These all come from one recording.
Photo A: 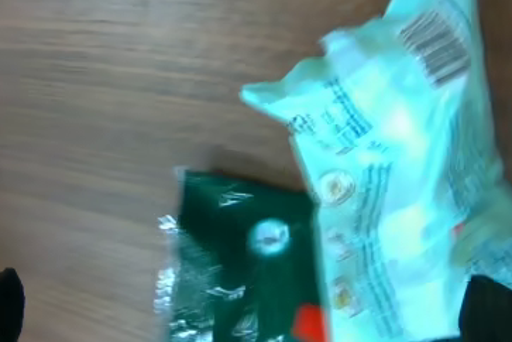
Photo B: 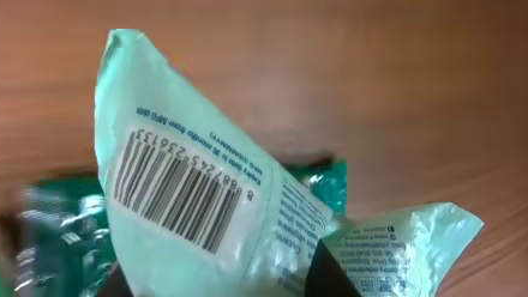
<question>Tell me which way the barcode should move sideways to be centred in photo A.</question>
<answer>left</answer>
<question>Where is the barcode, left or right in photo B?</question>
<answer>left</answer>
